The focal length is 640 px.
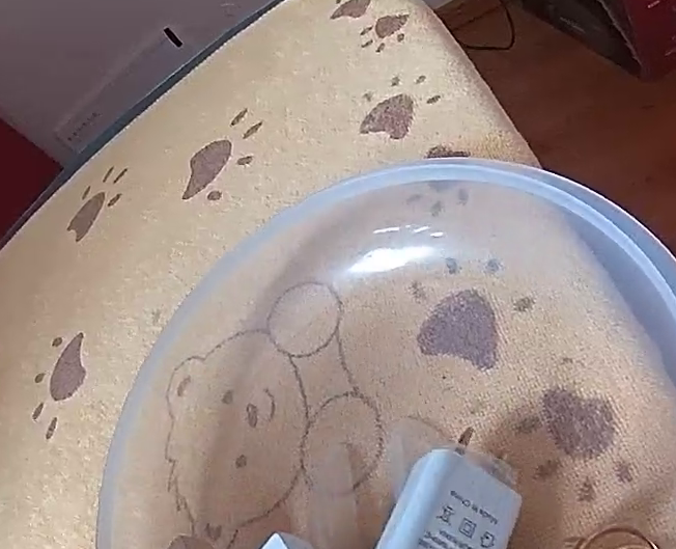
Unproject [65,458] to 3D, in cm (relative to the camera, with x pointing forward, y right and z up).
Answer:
(32.0, -15.3, -9.0)

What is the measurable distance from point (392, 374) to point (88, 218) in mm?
313

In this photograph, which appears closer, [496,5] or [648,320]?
[648,320]

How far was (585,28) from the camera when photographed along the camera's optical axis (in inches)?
49.50

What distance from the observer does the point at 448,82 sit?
299mm

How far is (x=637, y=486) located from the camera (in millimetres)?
156

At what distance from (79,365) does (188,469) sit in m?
0.133

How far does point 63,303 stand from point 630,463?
0.365 metres

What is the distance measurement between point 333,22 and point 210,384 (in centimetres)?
25.1

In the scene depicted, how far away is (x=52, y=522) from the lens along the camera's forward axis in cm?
30.2

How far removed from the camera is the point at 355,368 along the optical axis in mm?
234

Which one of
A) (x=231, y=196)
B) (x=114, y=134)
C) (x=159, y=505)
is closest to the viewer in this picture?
(x=159, y=505)

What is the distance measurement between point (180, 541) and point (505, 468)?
109 mm

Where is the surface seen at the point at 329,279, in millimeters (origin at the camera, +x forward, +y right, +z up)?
(265, -4, -2)

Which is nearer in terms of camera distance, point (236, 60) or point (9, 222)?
point (236, 60)

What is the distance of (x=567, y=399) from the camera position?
0.596ft

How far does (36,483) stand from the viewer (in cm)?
32.8

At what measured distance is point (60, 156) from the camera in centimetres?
163.2

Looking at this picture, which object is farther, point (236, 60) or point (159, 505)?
point (236, 60)

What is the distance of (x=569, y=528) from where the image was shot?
0.525ft

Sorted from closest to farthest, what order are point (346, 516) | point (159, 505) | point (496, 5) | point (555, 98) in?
1. point (346, 516)
2. point (159, 505)
3. point (555, 98)
4. point (496, 5)

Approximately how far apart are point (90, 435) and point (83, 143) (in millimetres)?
1509

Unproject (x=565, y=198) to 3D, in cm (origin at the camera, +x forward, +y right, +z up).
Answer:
(18.2, 6.6, 2.5)
